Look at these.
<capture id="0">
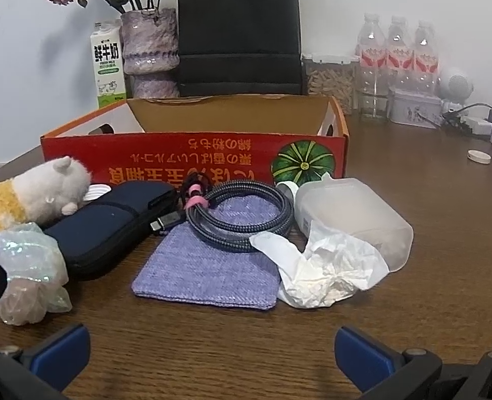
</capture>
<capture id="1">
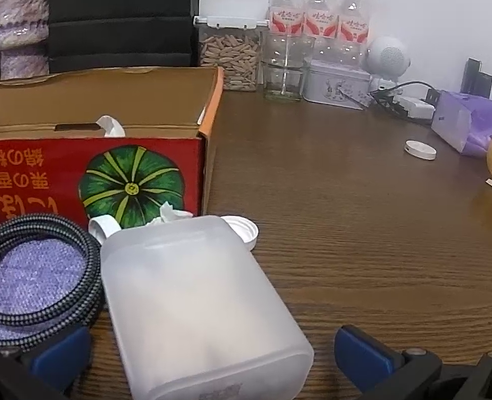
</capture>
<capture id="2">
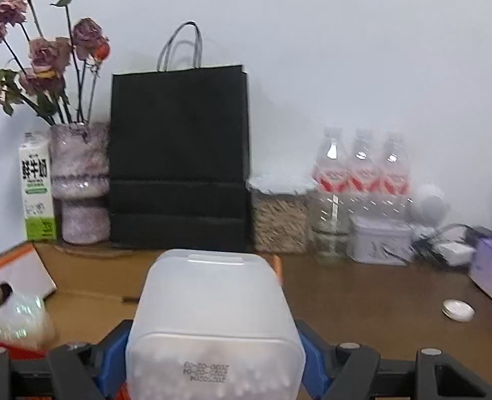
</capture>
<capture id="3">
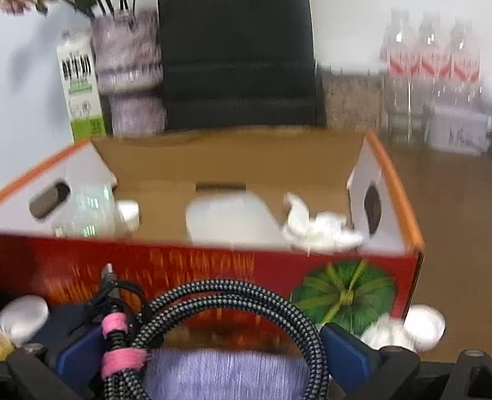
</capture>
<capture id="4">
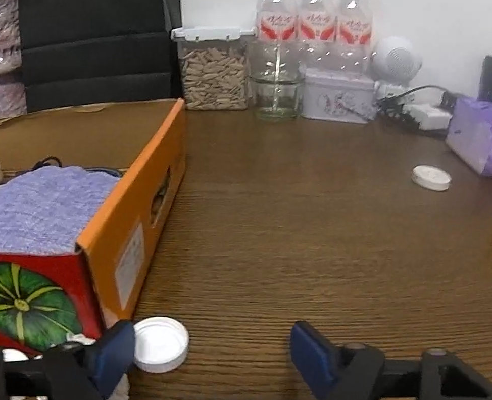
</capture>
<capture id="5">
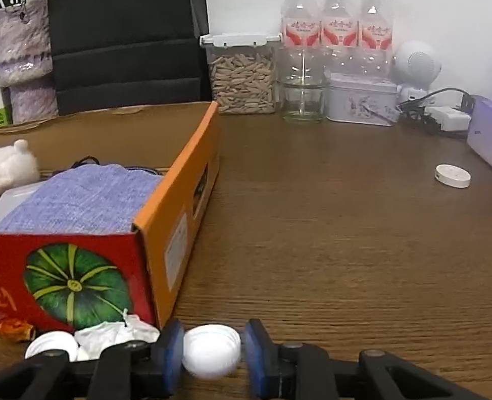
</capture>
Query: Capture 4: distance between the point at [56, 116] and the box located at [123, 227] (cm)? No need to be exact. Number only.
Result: 23
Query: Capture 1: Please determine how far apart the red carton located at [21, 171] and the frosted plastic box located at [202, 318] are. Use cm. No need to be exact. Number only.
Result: 15
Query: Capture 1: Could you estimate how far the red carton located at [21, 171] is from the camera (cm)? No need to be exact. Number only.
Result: 19
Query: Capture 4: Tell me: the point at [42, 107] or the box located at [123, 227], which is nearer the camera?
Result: box located at [123, 227]
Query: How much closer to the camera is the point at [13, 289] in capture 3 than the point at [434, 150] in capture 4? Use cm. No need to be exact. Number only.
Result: 20
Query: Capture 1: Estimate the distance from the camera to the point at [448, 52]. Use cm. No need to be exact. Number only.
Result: 67
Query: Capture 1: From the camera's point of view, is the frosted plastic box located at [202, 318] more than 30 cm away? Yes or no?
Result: no
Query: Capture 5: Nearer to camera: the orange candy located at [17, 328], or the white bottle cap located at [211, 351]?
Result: white bottle cap
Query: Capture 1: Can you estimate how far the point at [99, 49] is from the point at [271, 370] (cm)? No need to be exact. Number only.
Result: 62
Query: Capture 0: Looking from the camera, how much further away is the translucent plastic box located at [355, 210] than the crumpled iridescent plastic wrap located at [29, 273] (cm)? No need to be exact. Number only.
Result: 7
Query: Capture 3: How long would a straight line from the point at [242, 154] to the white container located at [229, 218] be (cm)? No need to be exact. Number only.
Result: 15
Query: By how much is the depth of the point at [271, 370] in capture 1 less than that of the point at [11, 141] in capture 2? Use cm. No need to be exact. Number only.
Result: 70
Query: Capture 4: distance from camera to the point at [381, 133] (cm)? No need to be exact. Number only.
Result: 49
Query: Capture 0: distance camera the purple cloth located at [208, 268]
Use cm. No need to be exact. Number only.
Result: 27
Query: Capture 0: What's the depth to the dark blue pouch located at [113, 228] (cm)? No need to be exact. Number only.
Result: 28
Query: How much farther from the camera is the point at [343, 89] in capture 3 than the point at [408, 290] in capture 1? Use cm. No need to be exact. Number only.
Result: 37
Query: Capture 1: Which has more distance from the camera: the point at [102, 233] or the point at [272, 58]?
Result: point at [272, 58]
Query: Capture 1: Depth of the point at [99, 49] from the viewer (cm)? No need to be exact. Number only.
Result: 57
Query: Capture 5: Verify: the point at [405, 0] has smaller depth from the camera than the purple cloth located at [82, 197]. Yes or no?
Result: no
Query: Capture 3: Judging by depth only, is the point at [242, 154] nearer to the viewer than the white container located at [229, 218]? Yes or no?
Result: no
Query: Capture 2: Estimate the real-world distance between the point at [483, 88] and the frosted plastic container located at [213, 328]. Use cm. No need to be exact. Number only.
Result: 82
